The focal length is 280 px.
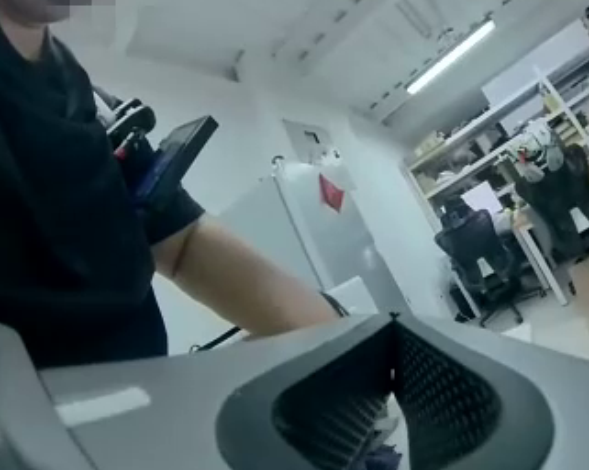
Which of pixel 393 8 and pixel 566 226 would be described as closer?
pixel 566 226

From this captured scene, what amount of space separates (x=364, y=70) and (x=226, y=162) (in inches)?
75.19

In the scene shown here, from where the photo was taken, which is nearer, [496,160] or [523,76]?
[496,160]

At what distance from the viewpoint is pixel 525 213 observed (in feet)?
4.709

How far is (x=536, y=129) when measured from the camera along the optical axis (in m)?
1.096

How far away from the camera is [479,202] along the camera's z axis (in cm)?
226.6

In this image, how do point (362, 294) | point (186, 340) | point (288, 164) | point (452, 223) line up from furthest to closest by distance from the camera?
point (452, 223) > point (186, 340) > point (288, 164) > point (362, 294)

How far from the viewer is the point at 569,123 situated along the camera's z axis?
5.357 feet

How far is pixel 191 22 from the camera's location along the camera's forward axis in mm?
1609

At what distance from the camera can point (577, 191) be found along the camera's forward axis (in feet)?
3.501

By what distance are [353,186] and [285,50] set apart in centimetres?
128.1

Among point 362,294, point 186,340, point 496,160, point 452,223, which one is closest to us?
point 362,294

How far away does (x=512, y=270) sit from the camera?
1.804m

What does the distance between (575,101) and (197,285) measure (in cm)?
321.2

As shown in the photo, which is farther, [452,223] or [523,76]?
[523,76]

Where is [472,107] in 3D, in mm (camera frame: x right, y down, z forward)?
(2588, -1915, 3298)

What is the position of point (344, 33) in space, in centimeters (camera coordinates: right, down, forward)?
(29.1, -158.9, 187.3)

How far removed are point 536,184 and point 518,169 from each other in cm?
15.4

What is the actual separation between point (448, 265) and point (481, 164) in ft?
3.777

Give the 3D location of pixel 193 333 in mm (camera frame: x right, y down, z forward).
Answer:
(-435, 412, 1235)

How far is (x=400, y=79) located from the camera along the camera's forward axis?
9.572 ft

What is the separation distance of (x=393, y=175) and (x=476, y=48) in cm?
197.4

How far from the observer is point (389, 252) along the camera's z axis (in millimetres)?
2212
